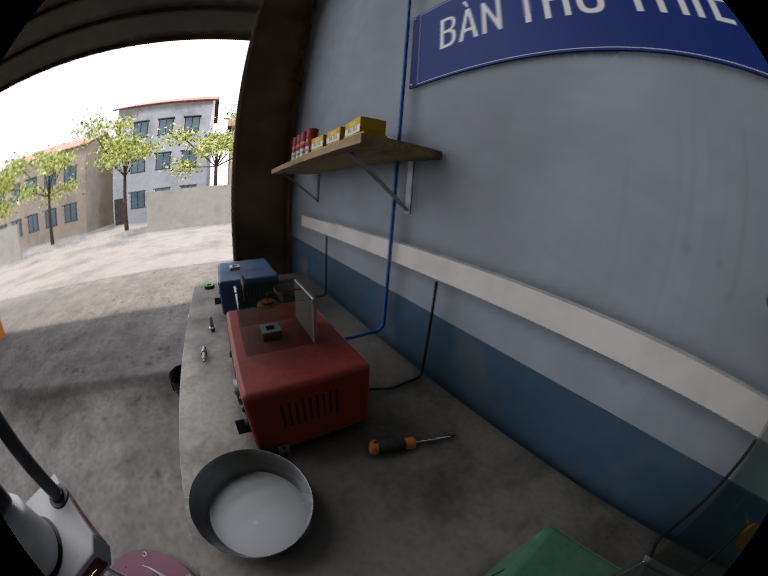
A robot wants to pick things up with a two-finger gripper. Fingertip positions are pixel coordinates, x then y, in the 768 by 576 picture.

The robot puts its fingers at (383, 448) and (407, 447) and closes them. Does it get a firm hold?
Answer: No

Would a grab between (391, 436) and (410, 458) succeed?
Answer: Yes

